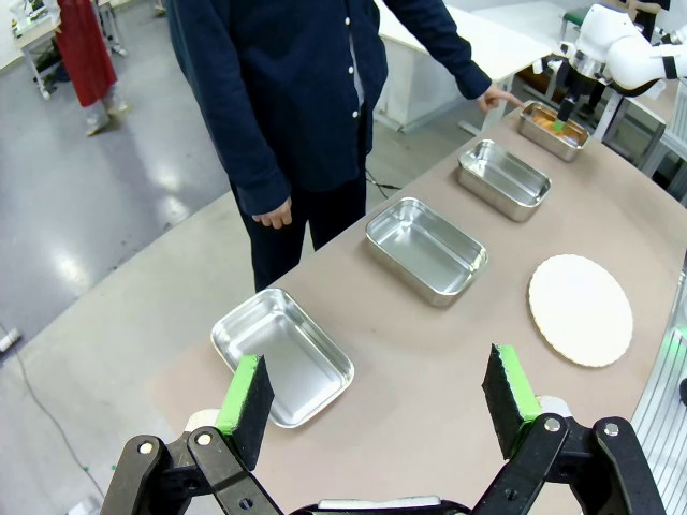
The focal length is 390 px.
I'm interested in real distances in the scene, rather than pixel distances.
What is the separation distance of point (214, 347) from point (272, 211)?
0.248 meters

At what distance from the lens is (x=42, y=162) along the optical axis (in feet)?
7.363

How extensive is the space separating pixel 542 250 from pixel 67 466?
5.959 feet

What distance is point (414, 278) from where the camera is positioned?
2.024ft

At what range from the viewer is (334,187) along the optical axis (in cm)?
78.1

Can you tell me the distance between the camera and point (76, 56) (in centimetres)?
179.1

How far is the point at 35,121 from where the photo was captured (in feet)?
8.690

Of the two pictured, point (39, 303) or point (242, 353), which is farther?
point (39, 303)

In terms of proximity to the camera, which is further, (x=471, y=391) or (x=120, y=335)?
(x=120, y=335)

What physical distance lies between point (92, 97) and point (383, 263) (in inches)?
104.63

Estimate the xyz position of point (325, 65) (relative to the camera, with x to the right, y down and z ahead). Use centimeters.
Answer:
(-4.1, -33.9, 56.1)

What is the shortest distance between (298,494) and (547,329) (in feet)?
1.526

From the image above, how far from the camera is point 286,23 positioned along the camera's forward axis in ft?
1.573

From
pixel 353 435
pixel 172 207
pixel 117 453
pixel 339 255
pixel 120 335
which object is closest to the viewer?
pixel 353 435

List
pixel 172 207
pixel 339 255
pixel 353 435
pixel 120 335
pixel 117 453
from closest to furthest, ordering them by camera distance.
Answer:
pixel 353 435 < pixel 339 255 < pixel 117 453 < pixel 120 335 < pixel 172 207

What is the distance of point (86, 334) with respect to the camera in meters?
1.511

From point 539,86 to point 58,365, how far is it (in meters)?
3.457

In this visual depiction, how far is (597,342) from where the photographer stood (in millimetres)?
575

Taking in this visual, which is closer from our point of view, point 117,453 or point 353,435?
point 353,435

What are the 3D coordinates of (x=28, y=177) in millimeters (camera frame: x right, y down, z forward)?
(-2450, -754, 2145)

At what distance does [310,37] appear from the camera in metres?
0.512

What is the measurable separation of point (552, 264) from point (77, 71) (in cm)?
288.0

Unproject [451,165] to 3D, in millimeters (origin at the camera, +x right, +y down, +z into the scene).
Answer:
(226, -251, 832)
